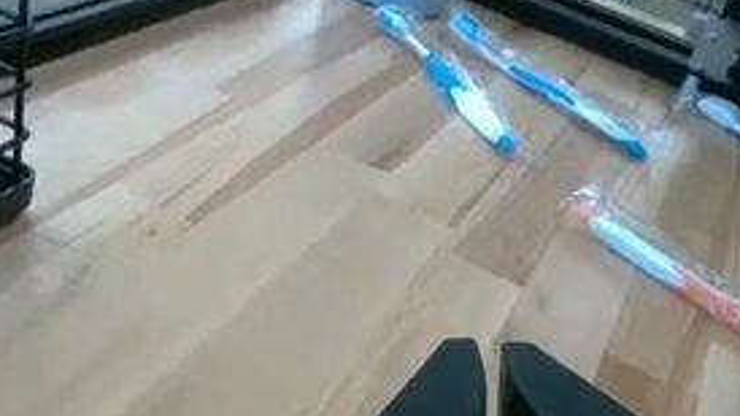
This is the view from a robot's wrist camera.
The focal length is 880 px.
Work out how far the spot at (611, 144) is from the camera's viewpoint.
22.5 in.
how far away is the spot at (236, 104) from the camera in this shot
About 19.2 in.
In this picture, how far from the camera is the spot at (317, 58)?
Looks like 22.3 in.
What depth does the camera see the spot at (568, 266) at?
The spot at (568, 266) sits about 17.0 in away.
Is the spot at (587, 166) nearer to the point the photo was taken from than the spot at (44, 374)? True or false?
False.
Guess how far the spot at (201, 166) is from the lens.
Approximately 16.8 in.
